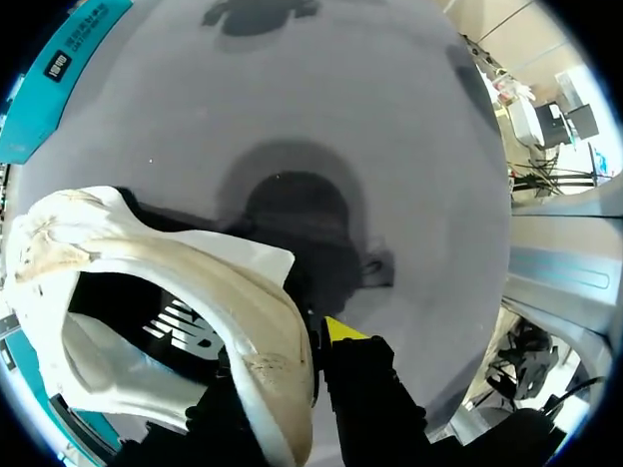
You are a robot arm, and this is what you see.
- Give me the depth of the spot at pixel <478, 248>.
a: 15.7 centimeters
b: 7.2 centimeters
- a
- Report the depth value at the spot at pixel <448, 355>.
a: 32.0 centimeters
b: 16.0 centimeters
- b
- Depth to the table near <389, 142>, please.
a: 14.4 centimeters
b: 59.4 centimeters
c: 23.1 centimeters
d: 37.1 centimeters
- a
